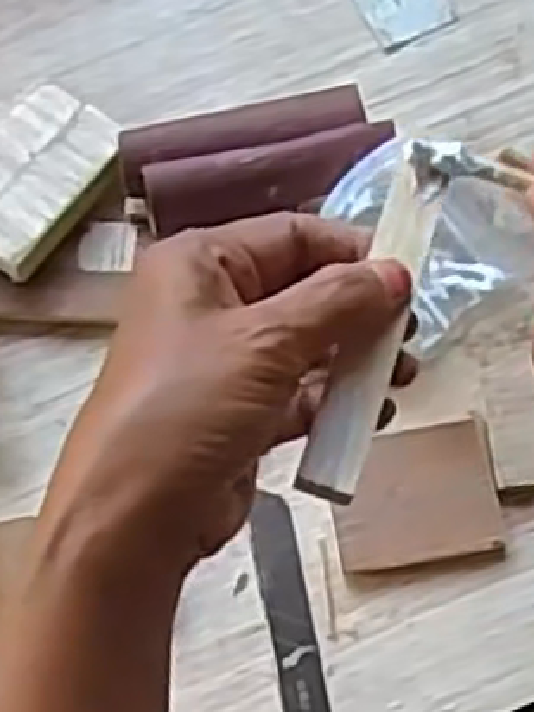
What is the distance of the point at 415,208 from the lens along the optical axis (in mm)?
360

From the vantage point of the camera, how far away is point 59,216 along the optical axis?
0.512 metres

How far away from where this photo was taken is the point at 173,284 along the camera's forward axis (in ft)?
1.083

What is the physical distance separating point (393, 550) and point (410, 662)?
0.043 m

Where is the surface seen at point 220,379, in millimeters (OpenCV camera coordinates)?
(-12, 6, 310)

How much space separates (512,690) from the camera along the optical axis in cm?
47.2

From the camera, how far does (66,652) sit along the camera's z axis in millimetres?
301

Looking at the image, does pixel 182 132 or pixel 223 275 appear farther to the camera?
pixel 182 132

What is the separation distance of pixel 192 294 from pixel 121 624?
8.6 centimetres

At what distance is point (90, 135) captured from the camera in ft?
1.716

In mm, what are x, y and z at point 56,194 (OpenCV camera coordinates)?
(-86, -66, 514)

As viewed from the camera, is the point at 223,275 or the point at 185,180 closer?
the point at 223,275

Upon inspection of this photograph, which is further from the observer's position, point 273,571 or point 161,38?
point 161,38

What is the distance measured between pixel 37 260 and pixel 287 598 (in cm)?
16.9

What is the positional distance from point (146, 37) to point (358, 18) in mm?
95

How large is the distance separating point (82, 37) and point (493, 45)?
182 mm

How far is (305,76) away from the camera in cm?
54.6

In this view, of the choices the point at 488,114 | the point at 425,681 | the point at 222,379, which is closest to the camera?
the point at 222,379

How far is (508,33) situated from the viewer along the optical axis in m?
0.542

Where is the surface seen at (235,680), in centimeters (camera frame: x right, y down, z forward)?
(-1.2, 12.3, 48.0)

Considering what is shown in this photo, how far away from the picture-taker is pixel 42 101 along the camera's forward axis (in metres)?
0.534

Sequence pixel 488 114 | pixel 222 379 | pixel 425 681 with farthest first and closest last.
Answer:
pixel 488 114 > pixel 425 681 > pixel 222 379

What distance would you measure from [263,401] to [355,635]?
198 millimetres
